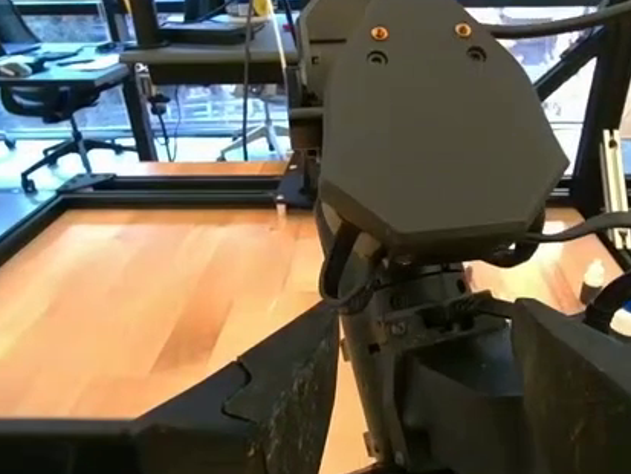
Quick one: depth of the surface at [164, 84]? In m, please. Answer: Approximately 1.061 m
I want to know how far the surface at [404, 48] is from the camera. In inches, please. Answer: Approximately 6.2 in
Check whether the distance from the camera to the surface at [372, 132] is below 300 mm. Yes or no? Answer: Yes
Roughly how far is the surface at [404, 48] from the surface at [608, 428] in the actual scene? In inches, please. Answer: Approximately 5.0 in
